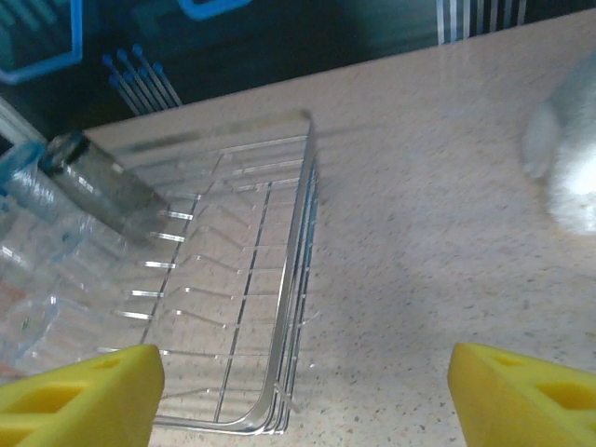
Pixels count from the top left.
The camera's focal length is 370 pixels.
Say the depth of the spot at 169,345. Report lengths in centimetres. 39 centimetres
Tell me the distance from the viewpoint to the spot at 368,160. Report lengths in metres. 0.47 metres
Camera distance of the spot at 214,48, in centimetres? 64 centimetres
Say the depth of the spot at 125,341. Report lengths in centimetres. 42 centimetres
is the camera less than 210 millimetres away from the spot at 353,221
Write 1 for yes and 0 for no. 0
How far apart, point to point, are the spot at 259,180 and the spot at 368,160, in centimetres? 15 centimetres
